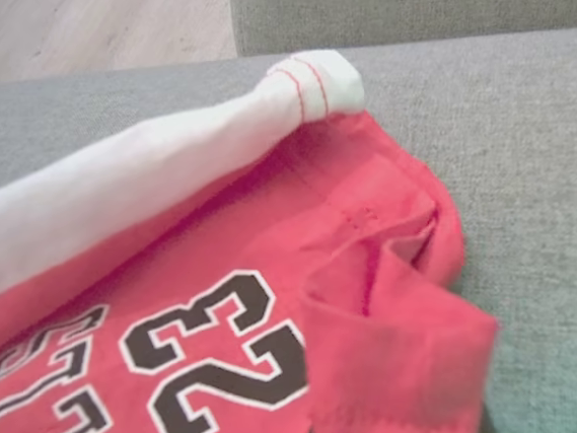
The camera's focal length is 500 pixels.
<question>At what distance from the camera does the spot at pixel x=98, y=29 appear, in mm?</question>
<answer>1090</answer>
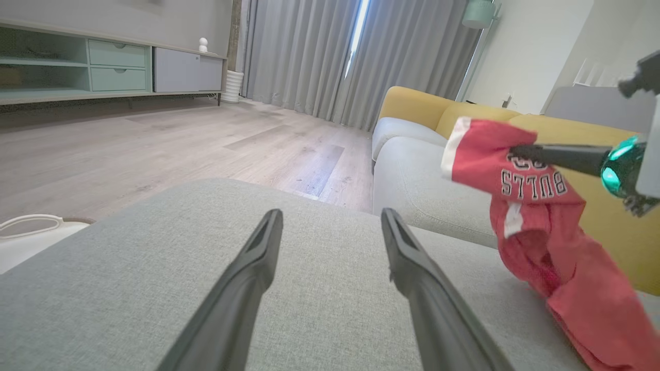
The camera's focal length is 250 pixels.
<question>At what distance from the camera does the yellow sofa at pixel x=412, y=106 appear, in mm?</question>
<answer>2616</answer>
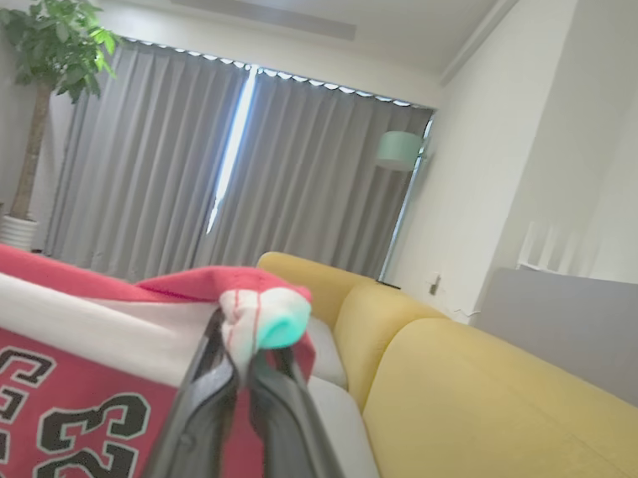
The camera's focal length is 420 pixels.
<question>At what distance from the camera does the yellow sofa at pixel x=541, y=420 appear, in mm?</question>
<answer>598</answer>
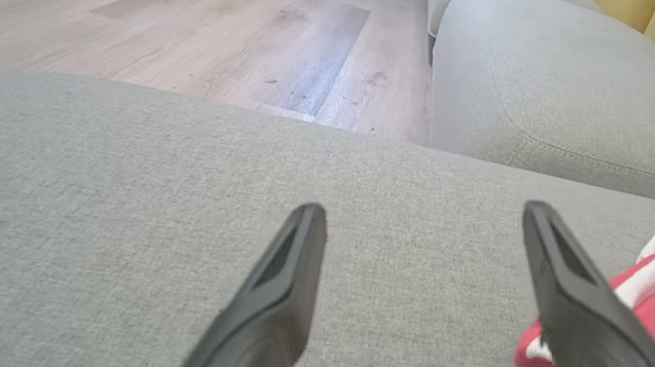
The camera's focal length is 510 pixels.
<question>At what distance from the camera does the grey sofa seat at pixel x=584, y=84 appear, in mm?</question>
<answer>644</answer>
